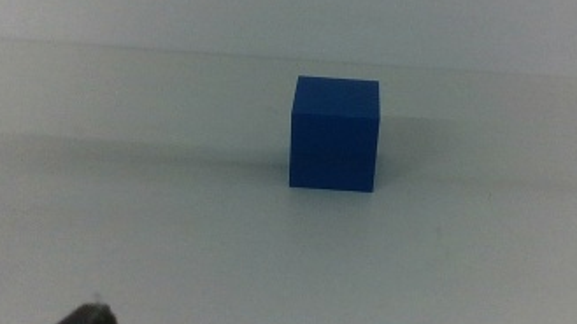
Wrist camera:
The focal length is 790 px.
Q1. What would you say the width of the blue cube is?
A1. 5.0 centimetres

Q2. Distance of the blue cube from the lens?
A2. 45.6 centimetres

